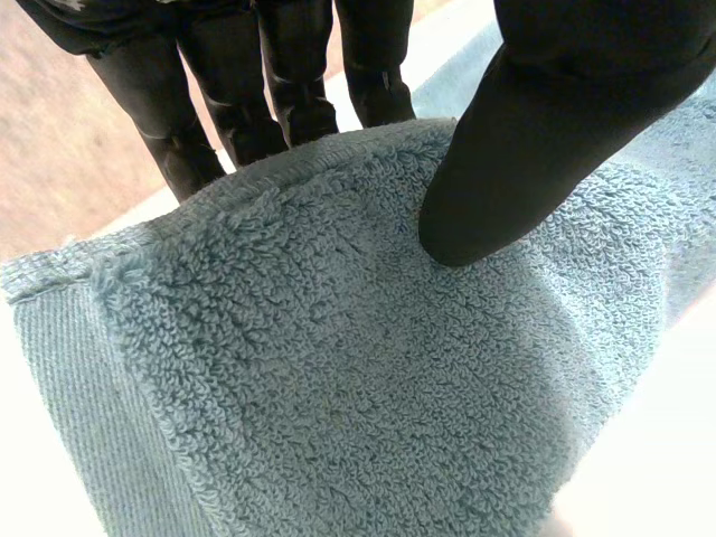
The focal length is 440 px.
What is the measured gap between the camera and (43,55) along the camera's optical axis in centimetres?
52.8

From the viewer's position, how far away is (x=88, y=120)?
0.576 m

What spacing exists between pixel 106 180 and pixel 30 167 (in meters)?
0.087

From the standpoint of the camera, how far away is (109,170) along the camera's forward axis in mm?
609

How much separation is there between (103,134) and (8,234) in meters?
0.183

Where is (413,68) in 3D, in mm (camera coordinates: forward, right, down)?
(569, 71, -265)

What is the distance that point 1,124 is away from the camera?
0.534m

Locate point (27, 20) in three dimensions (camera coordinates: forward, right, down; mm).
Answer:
(512, -389, -295)

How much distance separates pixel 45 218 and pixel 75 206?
4.0 centimetres

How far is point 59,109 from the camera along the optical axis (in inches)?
21.89

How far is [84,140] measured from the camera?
22.88 inches

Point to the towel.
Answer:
(358, 392)

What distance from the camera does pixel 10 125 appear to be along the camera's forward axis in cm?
53.9

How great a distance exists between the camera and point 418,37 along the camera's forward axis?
0.641 meters
